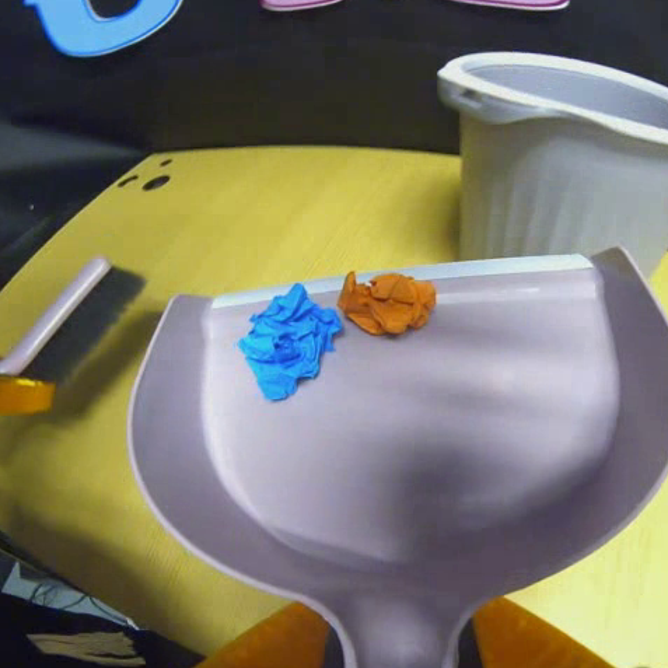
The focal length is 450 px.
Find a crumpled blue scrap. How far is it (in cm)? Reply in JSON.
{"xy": [287, 338], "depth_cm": 17.5}
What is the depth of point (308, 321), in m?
0.18
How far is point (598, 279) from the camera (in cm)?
16.2
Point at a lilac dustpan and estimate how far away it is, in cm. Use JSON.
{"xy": [420, 437], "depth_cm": 15.5}
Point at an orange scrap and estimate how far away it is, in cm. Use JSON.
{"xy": [387, 301], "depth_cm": 17.2}
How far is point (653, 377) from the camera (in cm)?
13.0
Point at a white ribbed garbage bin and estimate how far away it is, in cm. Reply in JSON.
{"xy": [567, 165], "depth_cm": 20.1}
